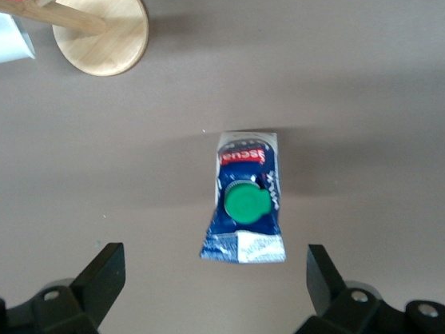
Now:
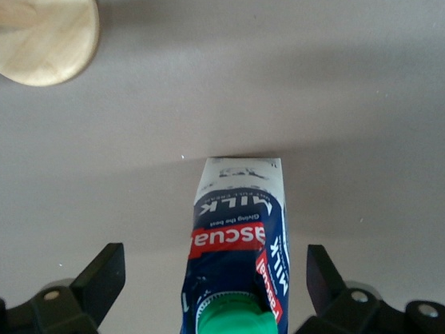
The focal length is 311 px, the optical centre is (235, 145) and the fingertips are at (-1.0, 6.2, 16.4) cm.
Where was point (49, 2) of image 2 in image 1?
[115, 17]
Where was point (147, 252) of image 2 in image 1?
[172, 206]
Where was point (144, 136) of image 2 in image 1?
[175, 114]
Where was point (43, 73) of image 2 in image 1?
[106, 66]
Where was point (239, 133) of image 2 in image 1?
[247, 114]
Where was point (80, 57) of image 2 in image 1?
[134, 56]
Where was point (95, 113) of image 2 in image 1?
[140, 96]
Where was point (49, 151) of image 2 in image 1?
[103, 125]
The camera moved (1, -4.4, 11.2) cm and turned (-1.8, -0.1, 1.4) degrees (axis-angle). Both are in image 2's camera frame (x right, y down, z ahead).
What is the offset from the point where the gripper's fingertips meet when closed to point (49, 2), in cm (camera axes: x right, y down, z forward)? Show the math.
In image 1: (115, 17)
Lens distortion: small
With the camera's turn undone = (115, 17) rotated by (1.8, 0.1, -1.4) degrees = (111, 9)
Parallax in x = 111 − 49 = 62 px
Pixels from centre = 111 − 235 = -124 px
Depth = (focal length × move right − pixels from centre × move ahead) ÷ parallax = (311 × 1 − (-124) × 11.2) ÷ 62 = (311 − (-1388.8)) ÷ 62 = 1699.8 ÷ 62 = 27.4 cm
Right of the camera ≈ -16.6 cm
Down from the camera ≈ -12.8 cm
Offset = (right, down, depth) − fingertips = (-16.6, -12.8, 27.4) − (-1.0, 6.2, 16.4) = (-15.6, -19.0, 11.0) cm
Would the fingertips close on that exact spot? no
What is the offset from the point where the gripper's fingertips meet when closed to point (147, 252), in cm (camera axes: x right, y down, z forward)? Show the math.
In image 1: (172, 206)
Lens distortion: small
With the camera's turn undone = (172, 206) rotated by (1.8, 0.1, -1.4) degrees = (174, 197)
Parallax in y = 197 − 252 = -55 px
Pixels from centre = 197 − 145 = 52 px
Depth = (focal length × move down − pixels from centre × move ahead) ÷ parallax = (311 × (-4.4) − 52 × 11.2) ÷ (-55) = (-1368.4 − 582.4) ÷ (-55) = -1950.8 ÷ (-55) = 35.5 cm
Right of the camera = (x − centre x) × depth ÷ focal length = (147 − 235) × 35.5 ÷ 311 = -10.0 cm
Down from the camera = (y − centre y) × depth ÷ focal length = (252 − 145) × 35.5 ÷ 311 = 12.2 cm
Offset = (right, down, depth) − fingertips = (-10.0, 12.2, 35.5) − (-1.0, 6.2, 16.4) = (-9.0, 6.0, 19.1) cm
Would the fingertips close on that exact spot? no
